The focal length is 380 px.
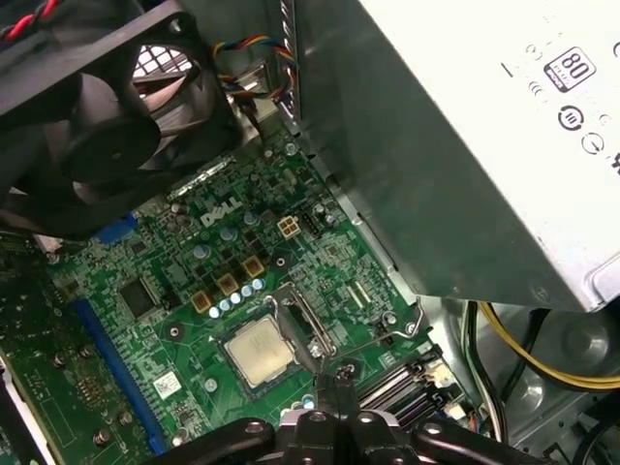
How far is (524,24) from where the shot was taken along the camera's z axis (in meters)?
0.10

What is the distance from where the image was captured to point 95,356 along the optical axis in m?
0.21

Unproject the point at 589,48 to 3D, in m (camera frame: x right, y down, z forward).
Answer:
(0.072, -0.049, 0.098)

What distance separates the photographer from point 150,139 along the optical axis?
0.471ft

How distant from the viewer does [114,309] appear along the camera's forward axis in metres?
0.23

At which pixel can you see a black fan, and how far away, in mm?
(97, 126), 124 mm

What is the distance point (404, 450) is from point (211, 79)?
136mm

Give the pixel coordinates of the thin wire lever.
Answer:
(404, 336)

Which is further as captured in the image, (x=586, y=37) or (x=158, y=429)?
(x=158, y=429)

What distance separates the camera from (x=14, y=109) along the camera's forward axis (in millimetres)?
94

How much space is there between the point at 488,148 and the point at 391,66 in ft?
0.11

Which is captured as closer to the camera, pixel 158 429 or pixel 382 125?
pixel 382 125

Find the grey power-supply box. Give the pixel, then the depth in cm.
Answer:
(465, 146), 9.5 cm

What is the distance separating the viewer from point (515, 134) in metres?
0.10

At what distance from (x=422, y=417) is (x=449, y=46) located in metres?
0.19

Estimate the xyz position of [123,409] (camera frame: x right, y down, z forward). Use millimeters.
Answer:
(-100, 92, 202)

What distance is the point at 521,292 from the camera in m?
0.11

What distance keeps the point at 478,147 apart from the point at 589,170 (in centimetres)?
2.8

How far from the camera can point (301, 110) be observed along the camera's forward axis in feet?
0.74

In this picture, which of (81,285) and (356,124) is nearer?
(356,124)
